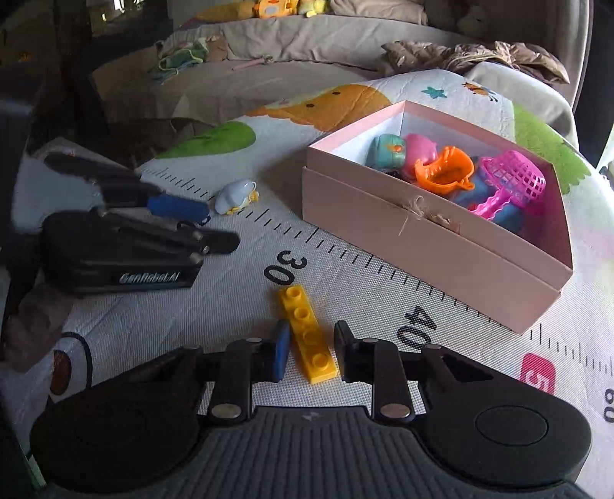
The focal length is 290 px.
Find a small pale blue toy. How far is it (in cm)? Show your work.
Position in the image: (234, 197)
Edge pixels: (213, 208), (256, 185)
Apparent span = √((256 − 213)² + (208 − 185)²) = 49 px
Actual span ≈ 4.3 cm
Depth = focal length × actual span / apparent span = 290 × 4.3 / 49 = 25.4 cm
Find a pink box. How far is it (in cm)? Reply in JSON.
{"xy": [422, 238], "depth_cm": 17.7}
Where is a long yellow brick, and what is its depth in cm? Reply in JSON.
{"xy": [307, 338], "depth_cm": 15.6}
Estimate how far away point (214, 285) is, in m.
0.194
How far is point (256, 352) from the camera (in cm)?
9.2
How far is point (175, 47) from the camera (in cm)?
143.2
